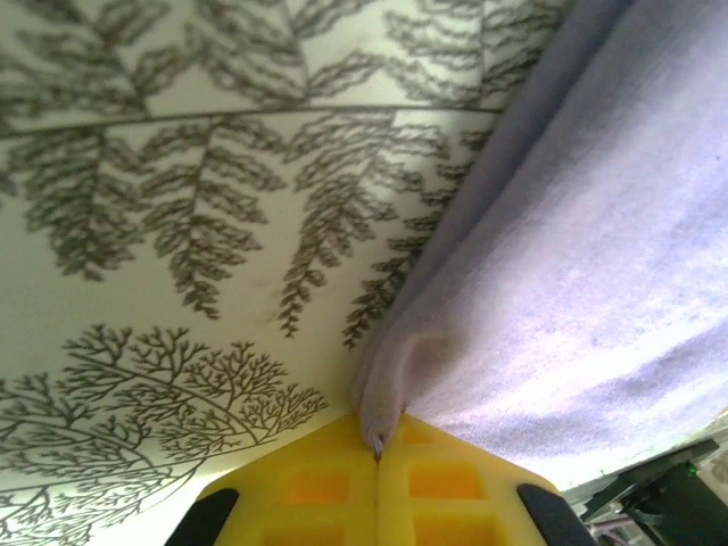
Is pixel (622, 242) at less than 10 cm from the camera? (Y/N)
Y.

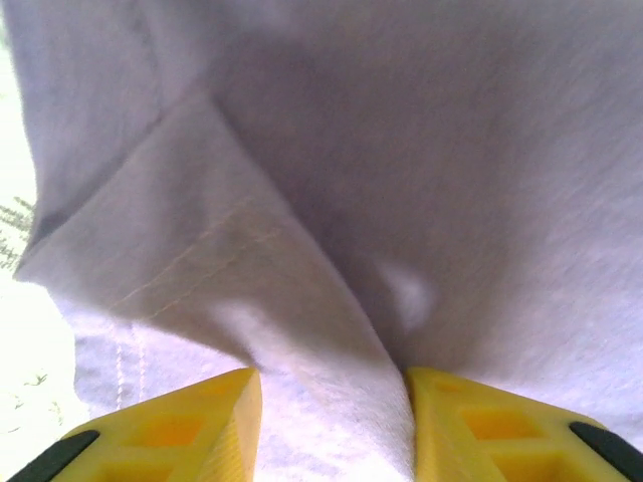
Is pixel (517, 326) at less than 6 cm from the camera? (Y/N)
N.

